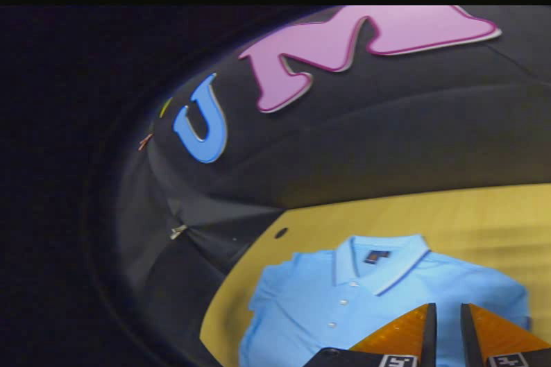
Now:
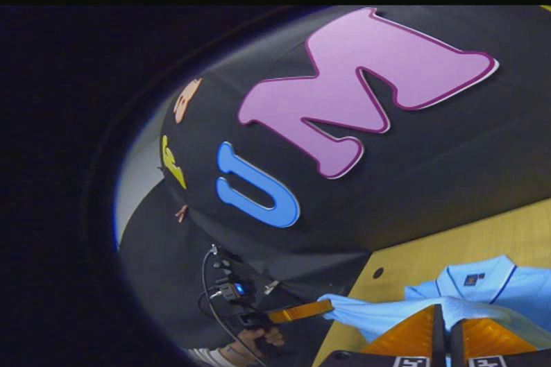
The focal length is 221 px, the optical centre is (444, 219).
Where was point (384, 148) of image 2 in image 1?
[327, 86]
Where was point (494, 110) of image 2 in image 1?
[462, 72]
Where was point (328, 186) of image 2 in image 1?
[258, 119]
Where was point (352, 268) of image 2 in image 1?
[259, 224]
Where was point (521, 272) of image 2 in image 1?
[434, 258]
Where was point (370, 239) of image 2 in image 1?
[284, 192]
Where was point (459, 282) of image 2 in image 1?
[360, 257]
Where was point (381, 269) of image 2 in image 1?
[285, 229]
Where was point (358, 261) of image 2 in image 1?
[267, 218]
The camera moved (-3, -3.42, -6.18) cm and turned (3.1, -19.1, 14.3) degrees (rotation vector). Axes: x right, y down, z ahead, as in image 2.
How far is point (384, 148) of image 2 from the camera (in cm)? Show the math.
In image 1: (327, 86)
Lens distortion: too large to triangulate
Depth by eye ≈ 39.4 cm
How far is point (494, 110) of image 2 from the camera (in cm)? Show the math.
In image 1: (462, 72)
Lens distortion: too large to triangulate
Depth by eye ≈ 31.7 cm
